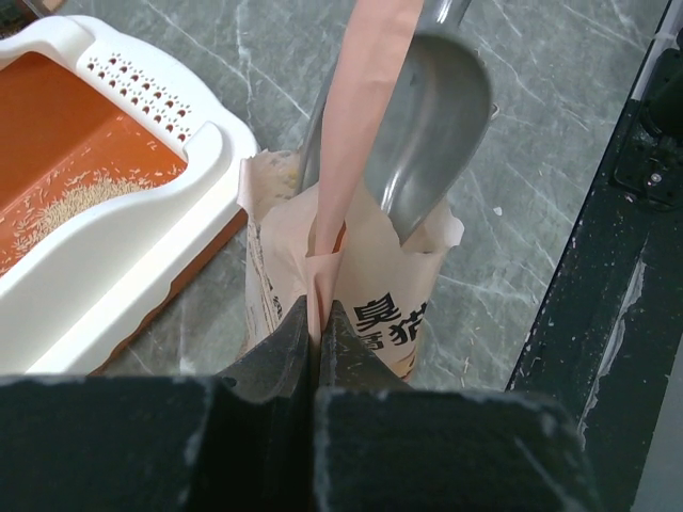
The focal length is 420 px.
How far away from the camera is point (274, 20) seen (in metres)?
0.534

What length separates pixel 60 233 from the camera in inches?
9.89

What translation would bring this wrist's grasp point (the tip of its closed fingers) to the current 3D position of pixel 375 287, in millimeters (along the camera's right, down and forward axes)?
(21, -5, 35)

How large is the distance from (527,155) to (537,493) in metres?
0.476

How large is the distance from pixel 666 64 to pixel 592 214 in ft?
0.710

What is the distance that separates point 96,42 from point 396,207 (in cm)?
35.0

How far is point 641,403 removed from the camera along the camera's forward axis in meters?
0.353

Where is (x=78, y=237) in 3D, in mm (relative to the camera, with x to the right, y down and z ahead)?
(-162, -13, 256)

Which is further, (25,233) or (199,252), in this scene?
(25,233)

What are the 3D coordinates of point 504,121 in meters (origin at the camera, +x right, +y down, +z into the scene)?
(0.183, -0.154, 0.464)

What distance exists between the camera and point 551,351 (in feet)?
1.231

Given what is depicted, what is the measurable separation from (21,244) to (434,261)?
43.9 centimetres

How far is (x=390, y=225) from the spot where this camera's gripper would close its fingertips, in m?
0.049

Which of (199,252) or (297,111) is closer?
(199,252)

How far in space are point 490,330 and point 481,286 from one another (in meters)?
0.042

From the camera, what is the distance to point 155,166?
455 millimetres

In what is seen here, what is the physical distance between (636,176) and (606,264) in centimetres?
10.2

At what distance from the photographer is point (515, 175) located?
44.0 centimetres

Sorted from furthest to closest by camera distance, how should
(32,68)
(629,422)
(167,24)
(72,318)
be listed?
(167,24)
(32,68)
(629,422)
(72,318)

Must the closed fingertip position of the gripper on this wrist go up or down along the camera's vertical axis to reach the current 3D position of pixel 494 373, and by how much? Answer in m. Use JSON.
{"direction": "down", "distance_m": 0.085}

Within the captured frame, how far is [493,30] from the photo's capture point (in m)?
0.511

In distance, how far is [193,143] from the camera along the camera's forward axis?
0.323 metres

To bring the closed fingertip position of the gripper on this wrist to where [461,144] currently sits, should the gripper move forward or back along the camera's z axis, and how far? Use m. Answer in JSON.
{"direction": "forward", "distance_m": 0.050}

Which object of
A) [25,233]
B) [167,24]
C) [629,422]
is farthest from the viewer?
[167,24]

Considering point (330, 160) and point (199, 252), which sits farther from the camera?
point (199, 252)

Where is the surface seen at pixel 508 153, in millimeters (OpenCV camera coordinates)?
(182, -114, 449)

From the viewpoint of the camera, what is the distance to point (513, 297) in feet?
1.296
